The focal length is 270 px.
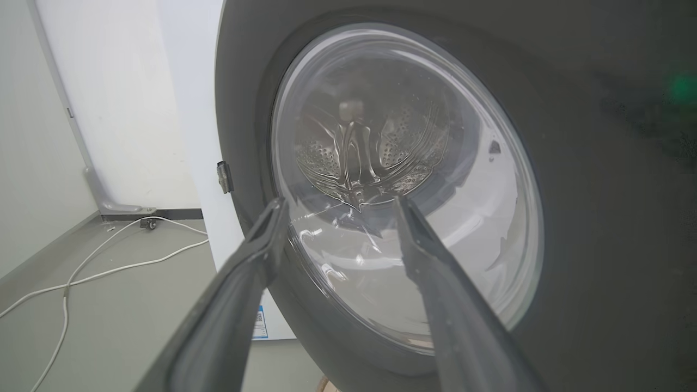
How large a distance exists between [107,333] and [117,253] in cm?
37.7

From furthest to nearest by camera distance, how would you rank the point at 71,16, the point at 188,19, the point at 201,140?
the point at 71,16
the point at 201,140
the point at 188,19

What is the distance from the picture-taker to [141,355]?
61.3cm

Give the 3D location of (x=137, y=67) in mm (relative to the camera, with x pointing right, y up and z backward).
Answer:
(-686, 399, -862)

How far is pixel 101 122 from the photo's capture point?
0.93 m

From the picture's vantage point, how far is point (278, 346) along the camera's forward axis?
2.077ft

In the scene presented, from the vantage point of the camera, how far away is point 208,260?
910 millimetres

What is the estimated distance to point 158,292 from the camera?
789 mm

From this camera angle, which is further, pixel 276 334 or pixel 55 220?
pixel 55 220

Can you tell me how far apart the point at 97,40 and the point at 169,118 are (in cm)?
30.4

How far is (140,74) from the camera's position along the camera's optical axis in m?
0.87

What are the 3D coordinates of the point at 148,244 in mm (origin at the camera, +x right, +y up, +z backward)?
(-740, -210, -996)

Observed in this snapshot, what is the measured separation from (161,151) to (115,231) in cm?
40.3

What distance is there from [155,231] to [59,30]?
0.74 metres

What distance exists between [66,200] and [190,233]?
0.42 metres

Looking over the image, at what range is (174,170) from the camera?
1.04m

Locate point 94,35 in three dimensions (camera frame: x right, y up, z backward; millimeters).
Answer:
(-792, 486, -804)

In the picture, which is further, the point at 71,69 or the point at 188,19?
the point at 71,69

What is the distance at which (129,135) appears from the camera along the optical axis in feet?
3.16

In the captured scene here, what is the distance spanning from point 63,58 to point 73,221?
1.845 ft

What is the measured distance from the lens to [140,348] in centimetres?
62.8

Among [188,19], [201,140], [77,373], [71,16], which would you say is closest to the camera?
[188,19]
